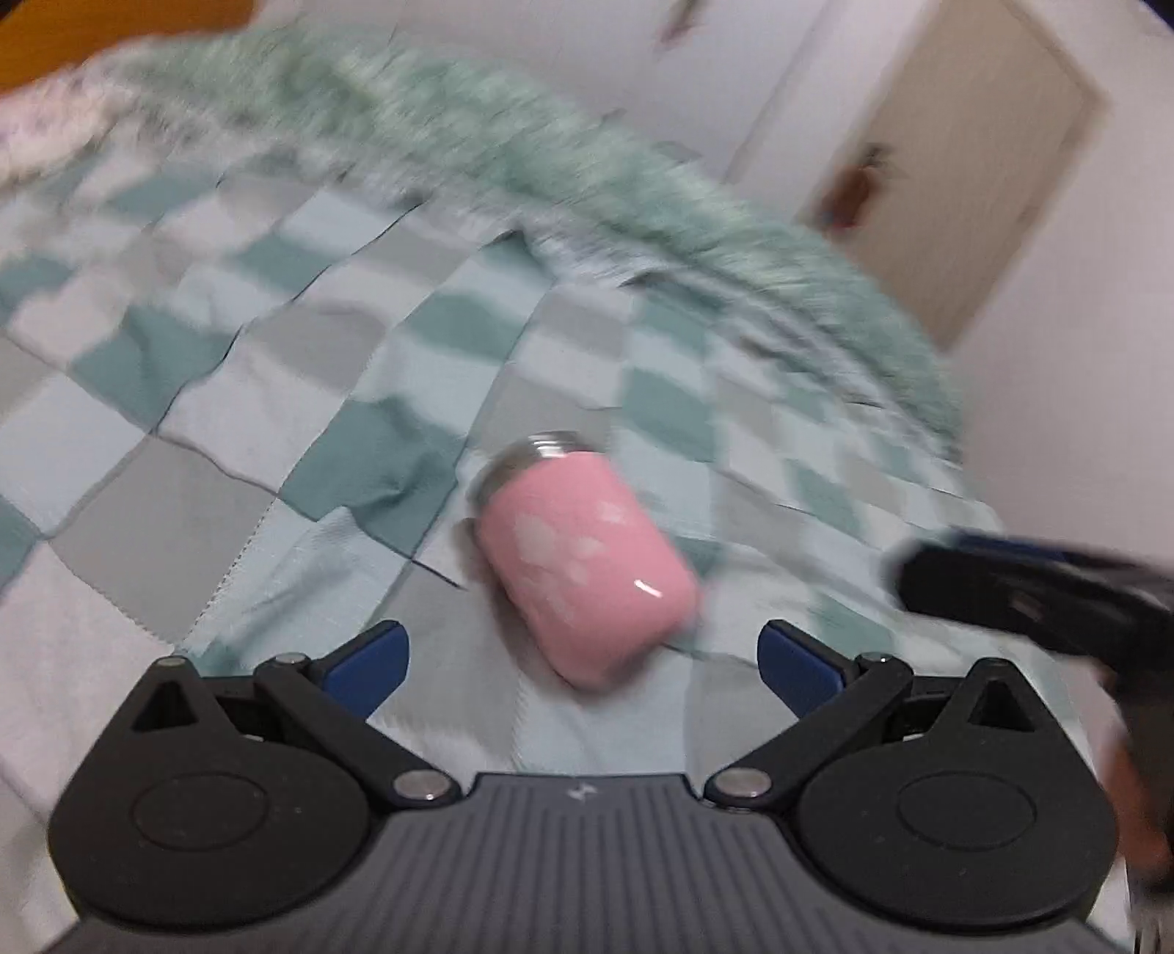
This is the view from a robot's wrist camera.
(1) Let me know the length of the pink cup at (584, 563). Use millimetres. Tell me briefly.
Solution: Best guess, 122 mm.
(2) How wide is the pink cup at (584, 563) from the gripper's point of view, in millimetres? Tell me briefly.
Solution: Best guess: 80 mm.
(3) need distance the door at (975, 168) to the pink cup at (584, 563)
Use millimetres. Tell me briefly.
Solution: They're about 2230 mm apart.
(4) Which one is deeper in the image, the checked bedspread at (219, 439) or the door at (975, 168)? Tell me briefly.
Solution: I think the door.
